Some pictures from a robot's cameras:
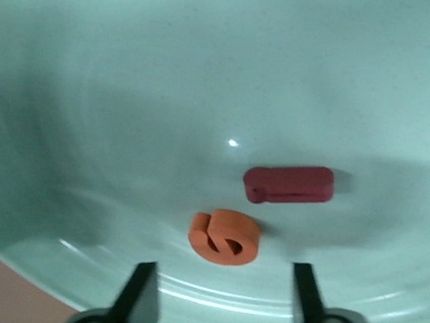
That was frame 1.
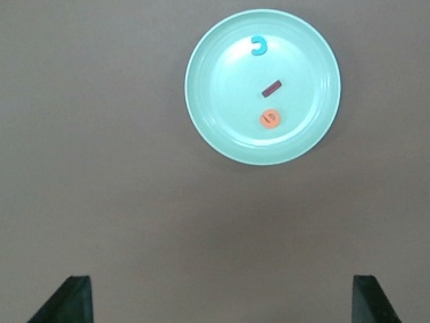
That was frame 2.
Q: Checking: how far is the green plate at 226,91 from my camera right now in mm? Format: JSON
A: {"answer_mm": 576}
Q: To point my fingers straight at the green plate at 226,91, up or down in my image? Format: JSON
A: {"answer": "up"}
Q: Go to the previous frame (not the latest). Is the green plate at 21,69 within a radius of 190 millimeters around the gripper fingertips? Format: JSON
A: {"answer": true}
